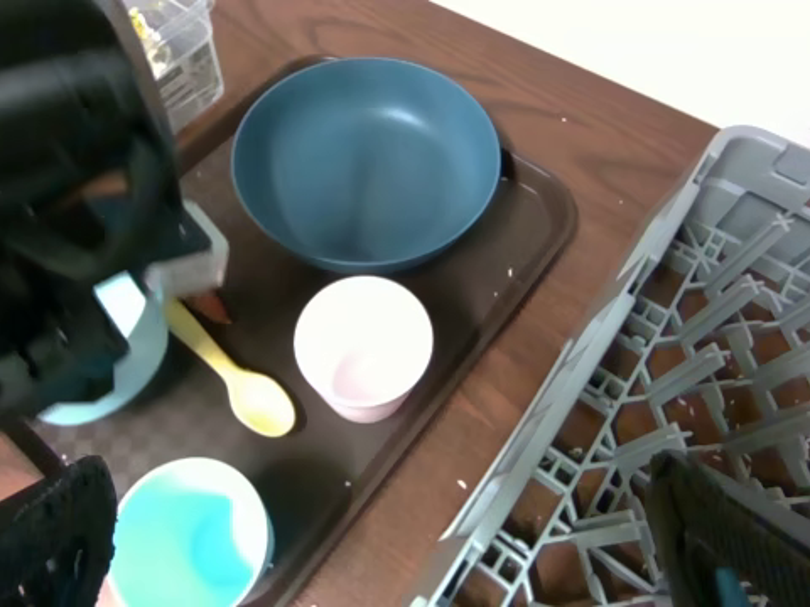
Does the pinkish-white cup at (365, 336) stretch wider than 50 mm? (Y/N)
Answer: Y
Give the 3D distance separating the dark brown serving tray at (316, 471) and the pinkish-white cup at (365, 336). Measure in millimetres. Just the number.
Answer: 93
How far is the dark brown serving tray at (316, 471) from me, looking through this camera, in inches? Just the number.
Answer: 13.9
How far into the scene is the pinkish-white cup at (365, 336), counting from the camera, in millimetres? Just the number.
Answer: 348
